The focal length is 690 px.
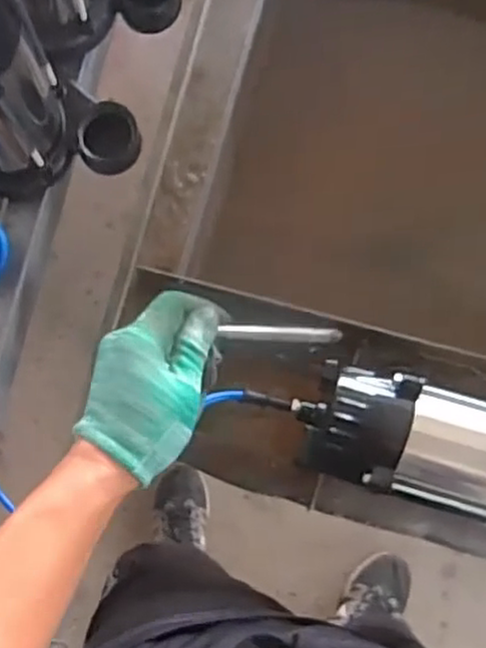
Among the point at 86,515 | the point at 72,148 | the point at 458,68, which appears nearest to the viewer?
the point at 86,515

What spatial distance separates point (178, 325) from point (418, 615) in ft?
3.713

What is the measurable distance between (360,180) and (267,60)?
17.6 centimetres

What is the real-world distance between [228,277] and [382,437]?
428mm

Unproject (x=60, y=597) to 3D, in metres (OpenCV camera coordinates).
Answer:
(-0.111, 0.167, 0.388)

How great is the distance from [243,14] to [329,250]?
0.302 m

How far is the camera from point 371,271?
86.3 cm

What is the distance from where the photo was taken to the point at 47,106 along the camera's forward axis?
0.587 meters

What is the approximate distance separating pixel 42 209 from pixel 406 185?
424mm

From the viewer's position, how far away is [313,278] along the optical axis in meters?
0.882

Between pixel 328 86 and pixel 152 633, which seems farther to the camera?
pixel 328 86

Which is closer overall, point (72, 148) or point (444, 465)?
point (444, 465)

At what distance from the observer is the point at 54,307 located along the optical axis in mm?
1345

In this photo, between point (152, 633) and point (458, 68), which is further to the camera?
point (458, 68)

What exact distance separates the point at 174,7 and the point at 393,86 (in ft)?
0.981

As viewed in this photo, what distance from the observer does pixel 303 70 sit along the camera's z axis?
85.3cm

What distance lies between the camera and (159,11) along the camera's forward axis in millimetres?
631

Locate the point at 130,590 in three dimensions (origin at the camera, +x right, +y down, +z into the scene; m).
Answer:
(-0.118, 0.279, 0.679)

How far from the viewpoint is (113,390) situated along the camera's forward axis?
42.9 cm

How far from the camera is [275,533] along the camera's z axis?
1.355 meters

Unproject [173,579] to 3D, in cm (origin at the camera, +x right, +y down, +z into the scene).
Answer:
(-6.9, 25.4, 65.0)

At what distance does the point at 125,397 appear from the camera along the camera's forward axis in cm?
42.5

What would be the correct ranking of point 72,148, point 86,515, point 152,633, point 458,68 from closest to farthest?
point 86,515
point 152,633
point 72,148
point 458,68
